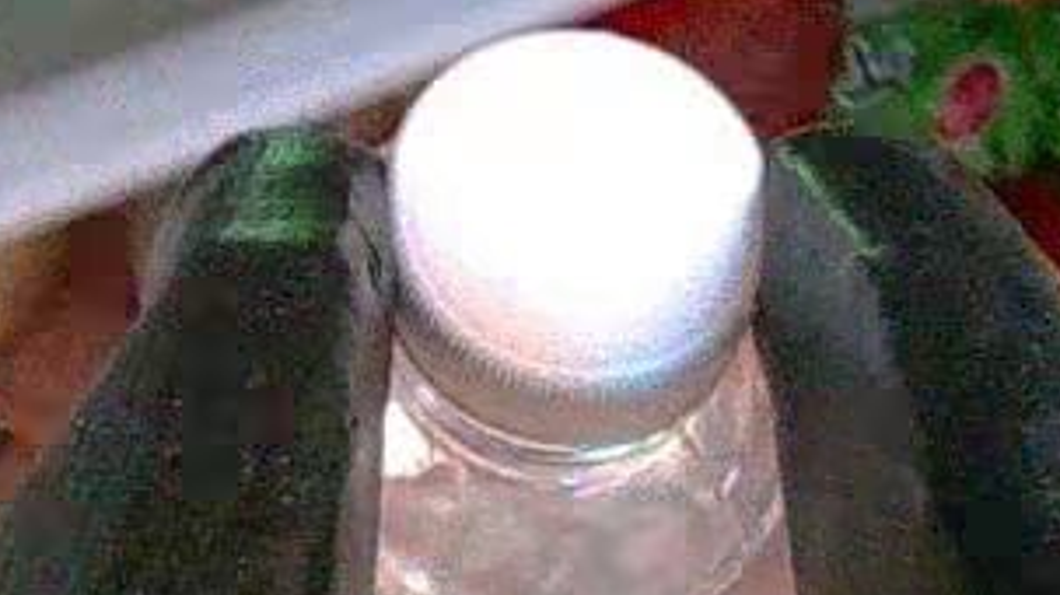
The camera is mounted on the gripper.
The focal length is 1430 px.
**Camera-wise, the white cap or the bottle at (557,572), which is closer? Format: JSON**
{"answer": "white cap"}

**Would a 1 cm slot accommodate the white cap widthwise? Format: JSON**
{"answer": false}

